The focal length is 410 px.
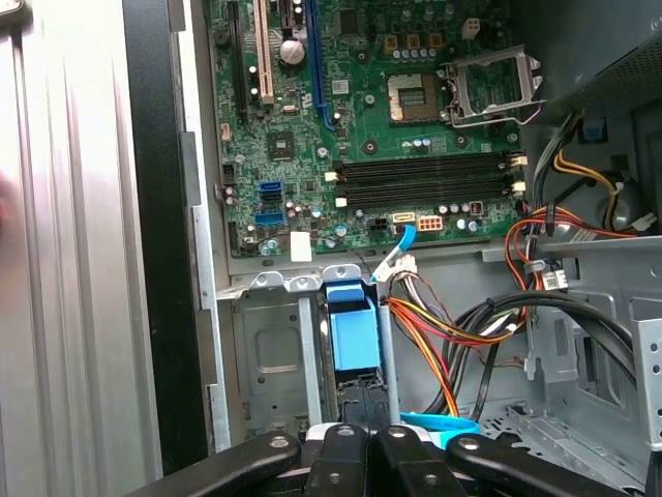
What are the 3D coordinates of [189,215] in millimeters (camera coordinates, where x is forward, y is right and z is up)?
(173, -60, 16)

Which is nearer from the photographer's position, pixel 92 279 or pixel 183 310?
pixel 183 310

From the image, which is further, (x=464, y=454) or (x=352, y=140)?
(x=352, y=140)

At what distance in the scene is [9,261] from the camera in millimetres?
335

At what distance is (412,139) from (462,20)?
111mm

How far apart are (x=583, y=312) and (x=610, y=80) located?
156 mm

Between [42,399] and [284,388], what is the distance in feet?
0.65

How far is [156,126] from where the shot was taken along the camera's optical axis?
170 millimetres

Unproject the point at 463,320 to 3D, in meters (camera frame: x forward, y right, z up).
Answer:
(0.301, 0.098, -0.049)

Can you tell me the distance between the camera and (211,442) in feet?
0.56

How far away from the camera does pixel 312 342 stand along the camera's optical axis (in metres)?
0.19

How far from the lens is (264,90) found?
31.6 centimetres

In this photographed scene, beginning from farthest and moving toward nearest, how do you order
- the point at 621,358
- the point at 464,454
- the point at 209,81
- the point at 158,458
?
the point at 209,81
the point at 621,358
the point at 158,458
the point at 464,454

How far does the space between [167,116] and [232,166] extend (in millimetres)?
149

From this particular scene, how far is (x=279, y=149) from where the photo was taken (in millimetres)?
329

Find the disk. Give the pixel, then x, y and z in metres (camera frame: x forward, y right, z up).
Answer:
(355, 334), at (0.189, 0.011, -0.037)

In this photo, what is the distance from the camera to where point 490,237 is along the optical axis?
345mm

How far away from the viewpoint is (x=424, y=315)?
0.910ft
